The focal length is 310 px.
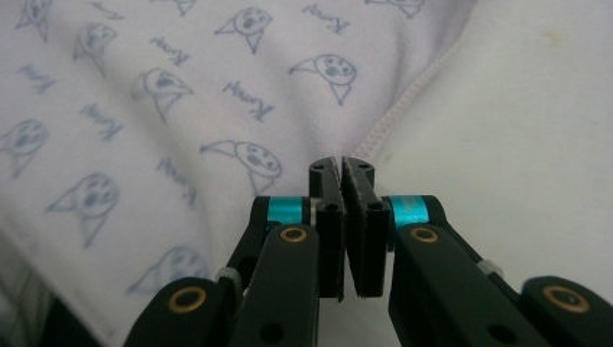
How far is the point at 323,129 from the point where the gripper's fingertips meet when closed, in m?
0.026

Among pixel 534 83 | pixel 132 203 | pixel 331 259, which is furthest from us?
pixel 534 83

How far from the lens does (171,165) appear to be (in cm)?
12.2

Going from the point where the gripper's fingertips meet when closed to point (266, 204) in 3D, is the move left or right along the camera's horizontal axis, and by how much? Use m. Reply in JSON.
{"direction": "left", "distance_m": 0.019}

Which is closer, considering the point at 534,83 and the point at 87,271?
the point at 87,271

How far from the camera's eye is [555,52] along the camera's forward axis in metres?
0.140

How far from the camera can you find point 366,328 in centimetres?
8.8

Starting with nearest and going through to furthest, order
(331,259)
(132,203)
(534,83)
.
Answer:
(331,259) < (132,203) < (534,83)

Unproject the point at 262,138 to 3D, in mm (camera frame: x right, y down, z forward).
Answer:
(-17, -14, 123)

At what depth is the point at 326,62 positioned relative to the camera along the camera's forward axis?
141 mm

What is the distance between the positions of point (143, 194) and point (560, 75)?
178 millimetres

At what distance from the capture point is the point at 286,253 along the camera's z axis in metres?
0.064

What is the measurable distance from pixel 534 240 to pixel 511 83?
0.226 feet

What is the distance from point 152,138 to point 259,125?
0.046 meters

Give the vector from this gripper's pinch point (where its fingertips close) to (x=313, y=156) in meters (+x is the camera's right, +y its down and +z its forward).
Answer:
(-0.006, -0.015, 0.001)

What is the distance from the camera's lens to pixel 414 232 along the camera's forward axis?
0.231 feet

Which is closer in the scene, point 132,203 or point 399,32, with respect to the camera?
point 132,203

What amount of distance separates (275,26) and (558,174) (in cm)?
14.1

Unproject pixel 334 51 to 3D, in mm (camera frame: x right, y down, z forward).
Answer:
(14, -57, 145)

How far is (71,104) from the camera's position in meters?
0.150

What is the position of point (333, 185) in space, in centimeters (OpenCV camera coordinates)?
(0.8, 0.3, 8.8)

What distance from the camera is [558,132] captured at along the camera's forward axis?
0.406 feet

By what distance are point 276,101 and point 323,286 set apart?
0.081 meters

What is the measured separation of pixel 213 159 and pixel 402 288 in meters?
0.079

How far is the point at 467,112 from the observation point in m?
0.132

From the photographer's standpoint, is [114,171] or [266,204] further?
[114,171]

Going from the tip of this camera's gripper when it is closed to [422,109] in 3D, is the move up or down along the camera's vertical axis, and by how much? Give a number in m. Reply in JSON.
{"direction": "up", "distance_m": 0.036}
